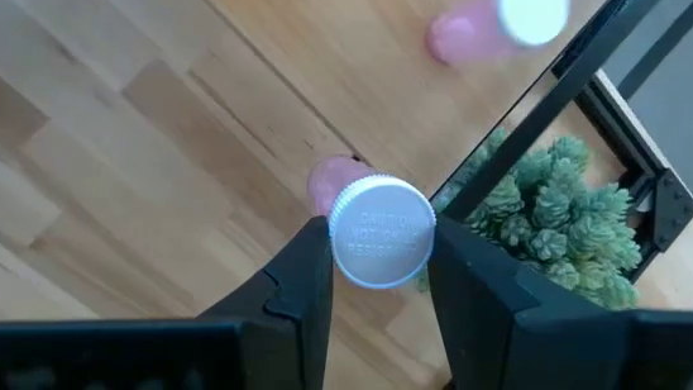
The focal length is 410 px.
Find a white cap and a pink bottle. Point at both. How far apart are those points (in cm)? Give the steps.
White cap: pixel (381, 214), depth ≈ 9.7 cm
Pink bottle: pixel (514, 18), depth ≈ 13.4 cm
Difference in the image plane ≈ 7.6 cm
Depth difference = 13.4 − 9.7 = 3.7 cm
Total distance = √(difference in the image plane² + depth difference²) = √(7.6² + 3.7²) = 8.5 cm
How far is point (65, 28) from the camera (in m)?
0.281
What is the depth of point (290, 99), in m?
0.324
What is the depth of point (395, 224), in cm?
9.7
